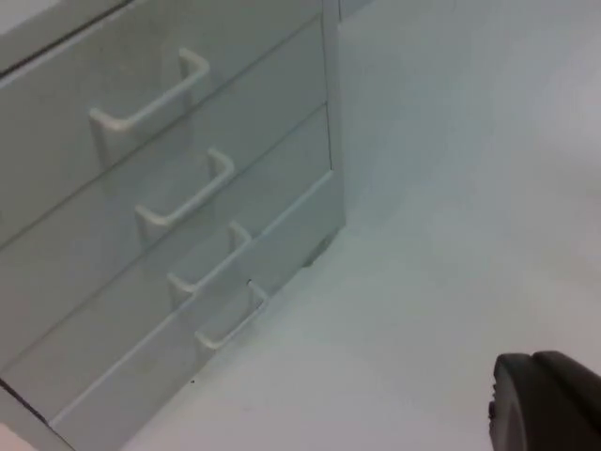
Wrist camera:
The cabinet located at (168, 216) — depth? 357 millimeters.
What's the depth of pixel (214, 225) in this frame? The depth is 438 millimeters.
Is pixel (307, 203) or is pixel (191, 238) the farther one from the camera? It's pixel (307, 203).
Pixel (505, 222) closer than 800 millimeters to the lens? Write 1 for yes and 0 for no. 1
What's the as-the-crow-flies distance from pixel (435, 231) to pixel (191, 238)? My estimate is 283 millimeters.
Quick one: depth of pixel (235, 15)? Somewhere near 354 millimeters.
